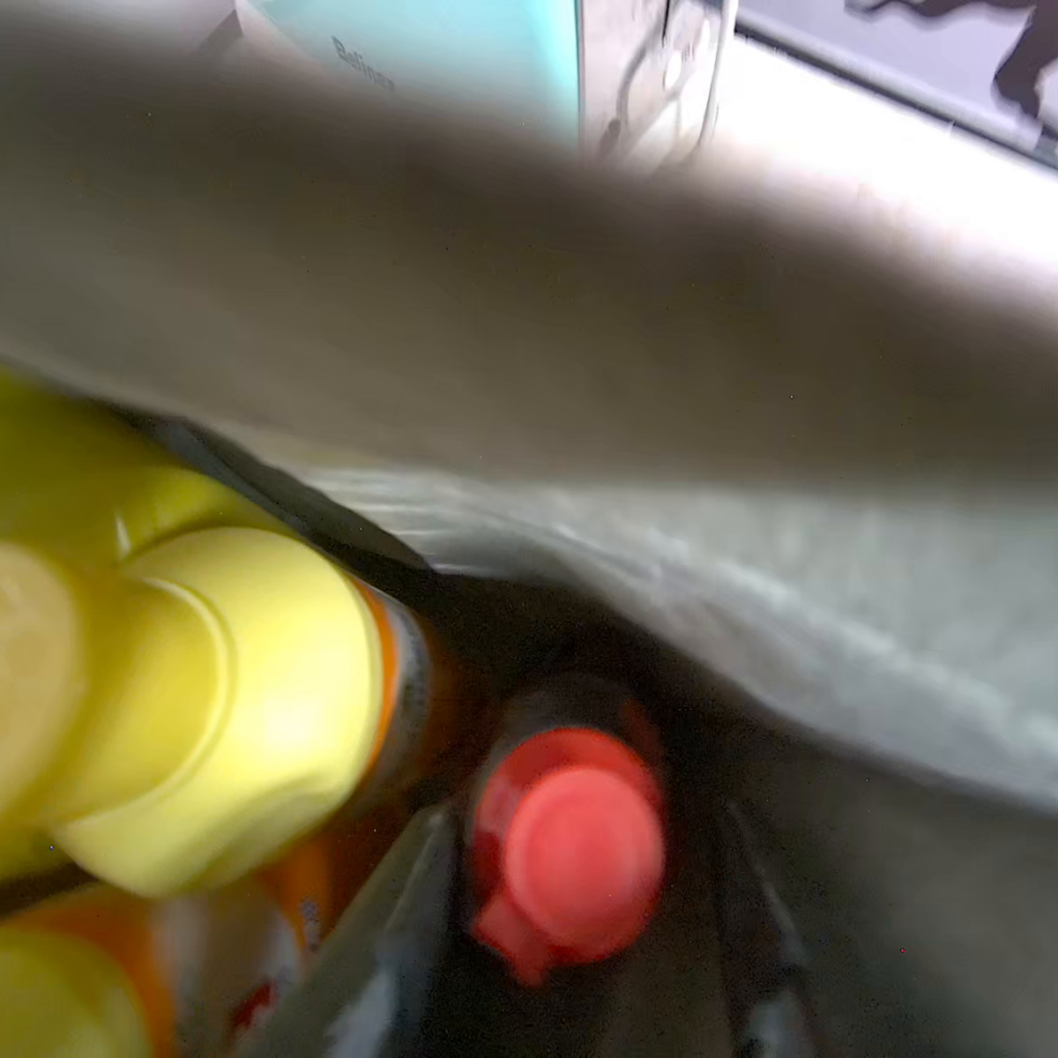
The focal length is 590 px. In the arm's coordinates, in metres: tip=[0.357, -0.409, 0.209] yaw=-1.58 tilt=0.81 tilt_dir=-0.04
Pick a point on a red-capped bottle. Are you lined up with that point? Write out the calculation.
Red-capped bottle: pixel (570, 841)
Where the gripper would land if lowered vertically: (582, 842)
Error right in the picture ≈ -0.002 m
Error up in the picture ≈ 0.003 m
Picture right, in the arm's axes = (cos(yaw), sin(yaw)) = (cos(-1.58), sin(-1.58)) = (-0.009, -1.000)
Picture up, in the arm's axes = (-sin(yaw), cos(yaw)) = (1.000, -0.009)
Move = error right · picture right + error up · picture up = -0.002 · (-0.009, -1.000) + 0.003 · (1.000, -0.009) = (0.003, 0.002) m
Goal = tip + move = (0.357, -0.409) + (0.003, 0.002) = (0.360, -0.407) m
Length of the move = √(0.003² + 0.002²) = 0.004 m
Lined up (within 0.02 m)? 0.004 < 0.02, so yes
